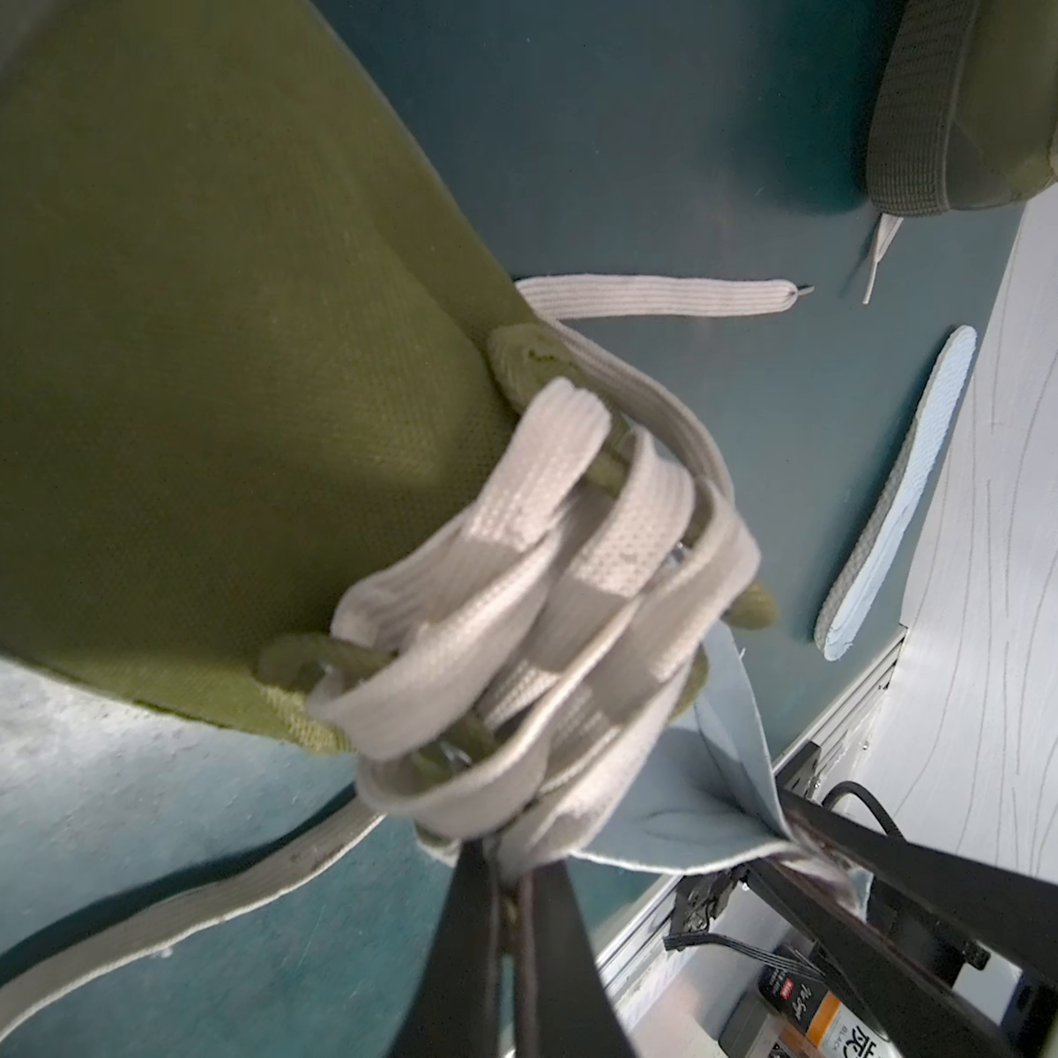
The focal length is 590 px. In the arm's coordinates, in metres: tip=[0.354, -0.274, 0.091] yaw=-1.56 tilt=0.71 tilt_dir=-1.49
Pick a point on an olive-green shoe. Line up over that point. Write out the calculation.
Olive-green shoe: pixel (972, 130)
Spot straight below the gripper: (303, 626)
Offset right in the picture ≈ 0.249 m
Offset up in the picture ≈ 0.115 m
Picture right, in the arm's axes = (cos(yaw), sin(yaw)) = (cos(-1.56), sin(-1.56)) = (0.011, -1.000)
Picture up, in the arm's axes = (-sin(yaw), cos(yaw)) = (1.000, 0.011)
Move = offset right * picture right + offset up * picture up = 0.249 * (0.011, -1.000) + 0.115 * (1.000, 0.011) = (0.118, -0.248) m
Target = tip + move = (0.354, -0.274) + (0.118, -0.248) = (0.472, -0.522) m
Length of the move = sqrt(0.118^2 + (-0.248)^2) = 0.275 m
Lined up to begin with (within 0.02 m)? 0.275 >= 0.02, so no
